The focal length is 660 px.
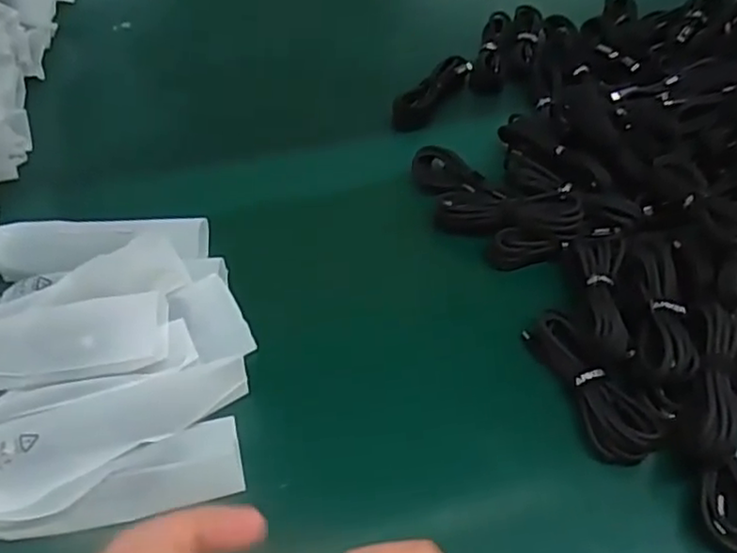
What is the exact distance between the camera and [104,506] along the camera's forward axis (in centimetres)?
37.0

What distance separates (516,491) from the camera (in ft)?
1.338

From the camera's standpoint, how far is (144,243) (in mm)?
450

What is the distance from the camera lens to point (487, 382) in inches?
17.74

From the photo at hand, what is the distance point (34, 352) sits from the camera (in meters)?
0.408

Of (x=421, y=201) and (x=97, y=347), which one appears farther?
(x=421, y=201)

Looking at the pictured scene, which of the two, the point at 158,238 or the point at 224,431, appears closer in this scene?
the point at 224,431

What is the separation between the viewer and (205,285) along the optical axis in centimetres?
44.9

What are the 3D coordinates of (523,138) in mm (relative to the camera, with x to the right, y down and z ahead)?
(134, -120, 574)

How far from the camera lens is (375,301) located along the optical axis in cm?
49.8

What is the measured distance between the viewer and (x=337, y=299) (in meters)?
0.501

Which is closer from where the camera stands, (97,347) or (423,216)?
(97,347)

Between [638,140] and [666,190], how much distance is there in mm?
83

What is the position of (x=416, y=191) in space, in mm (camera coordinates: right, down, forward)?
(42, -74, 572)

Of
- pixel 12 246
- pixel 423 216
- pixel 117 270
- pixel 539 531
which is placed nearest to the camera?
pixel 539 531

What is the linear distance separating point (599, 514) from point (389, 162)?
1.133 feet

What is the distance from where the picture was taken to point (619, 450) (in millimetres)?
403

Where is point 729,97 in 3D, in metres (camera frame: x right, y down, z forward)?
(0.297, -0.147, 0.543)

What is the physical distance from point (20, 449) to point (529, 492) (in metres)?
0.297

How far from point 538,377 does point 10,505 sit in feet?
1.057

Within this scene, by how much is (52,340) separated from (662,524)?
387 millimetres

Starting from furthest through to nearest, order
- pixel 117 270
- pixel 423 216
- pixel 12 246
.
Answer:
pixel 423 216 → pixel 12 246 → pixel 117 270

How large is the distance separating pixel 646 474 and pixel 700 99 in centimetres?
32.3
